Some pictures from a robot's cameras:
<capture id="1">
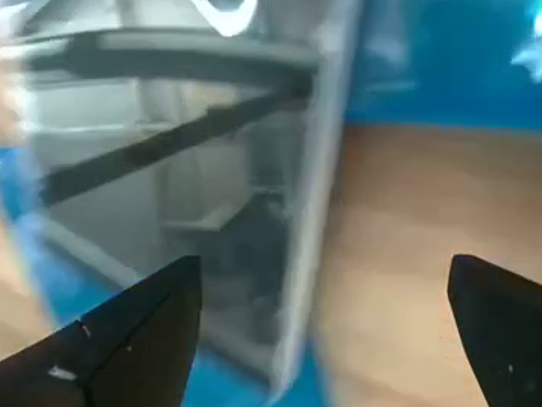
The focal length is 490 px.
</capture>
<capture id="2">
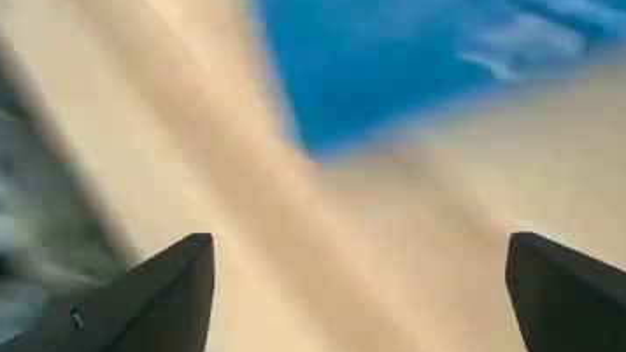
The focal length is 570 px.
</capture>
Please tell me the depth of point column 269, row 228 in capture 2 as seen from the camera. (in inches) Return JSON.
{"estimate_in": 7.8}

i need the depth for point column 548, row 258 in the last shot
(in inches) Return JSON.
{"estimate_in": 3.8}

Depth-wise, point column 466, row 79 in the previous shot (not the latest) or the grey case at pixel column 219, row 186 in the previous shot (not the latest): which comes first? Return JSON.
{"estimate": "point column 466, row 79 in the previous shot (not the latest)"}

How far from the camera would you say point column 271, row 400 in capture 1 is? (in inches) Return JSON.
{"estimate_in": 8.4}

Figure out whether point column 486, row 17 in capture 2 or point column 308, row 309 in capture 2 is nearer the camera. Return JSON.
{"estimate": "point column 486, row 17 in capture 2"}

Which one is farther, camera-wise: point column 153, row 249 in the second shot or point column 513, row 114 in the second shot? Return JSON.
{"estimate": "point column 153, row 249 in the second shot"}

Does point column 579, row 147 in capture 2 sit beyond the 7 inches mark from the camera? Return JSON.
{"estimate": false}

